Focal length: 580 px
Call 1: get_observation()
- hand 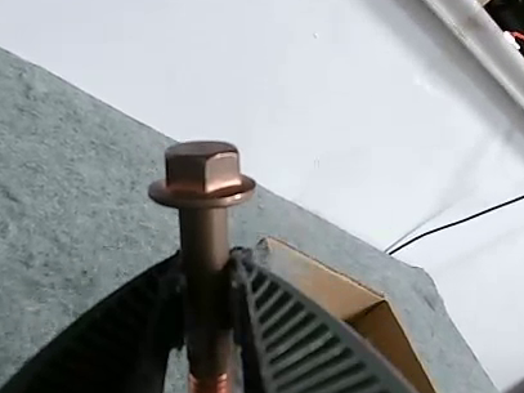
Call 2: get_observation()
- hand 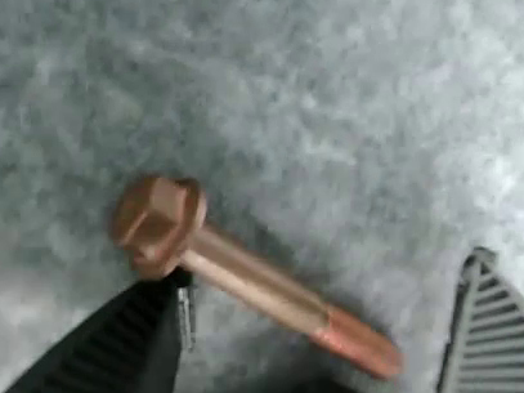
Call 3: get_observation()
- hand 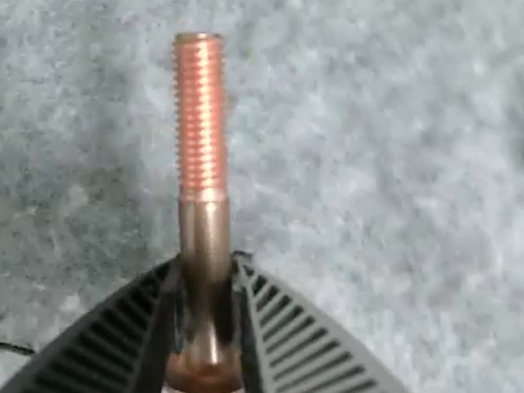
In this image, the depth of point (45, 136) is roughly 16 cm.
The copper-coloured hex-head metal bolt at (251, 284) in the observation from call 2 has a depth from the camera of 12 cm.
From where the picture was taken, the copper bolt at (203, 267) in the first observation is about 11 cm away.
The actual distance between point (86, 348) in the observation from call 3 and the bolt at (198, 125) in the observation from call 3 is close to 5 cm.
